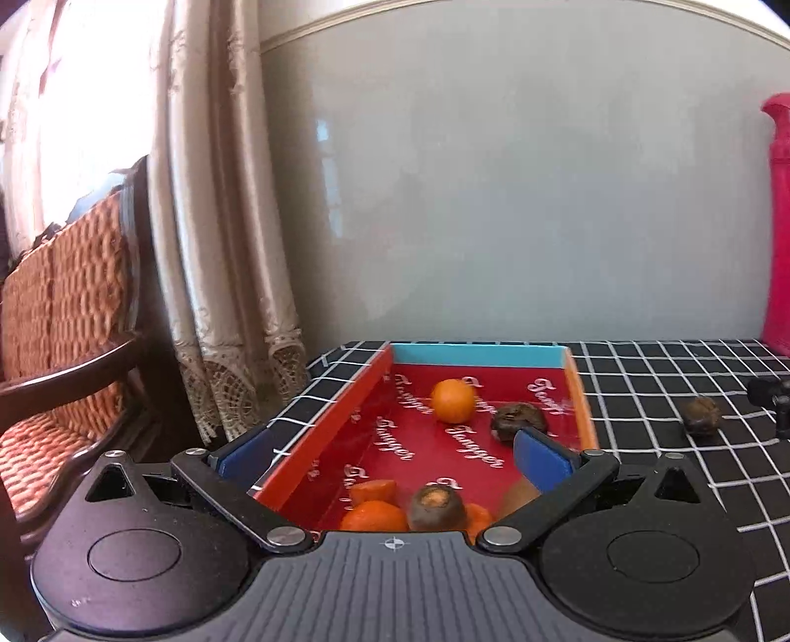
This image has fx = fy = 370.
Operator: Assess: is the orange at pixel (454, 397) too wide for a finger spread of 7.3 cm? Answer yes or no.
Robot: No
Operator: To bring the dark brown fruit at pixel (437, 506) over to the orange at pixel (454, 397), does the robot need to move it down or up in the image?
Robot: up
Operator: When the dark brown fruit at pixel (437, 506) is the comparison point, does the orange at pixel (454, 397) sit farther from the camera or closer to it?
Robot: farther
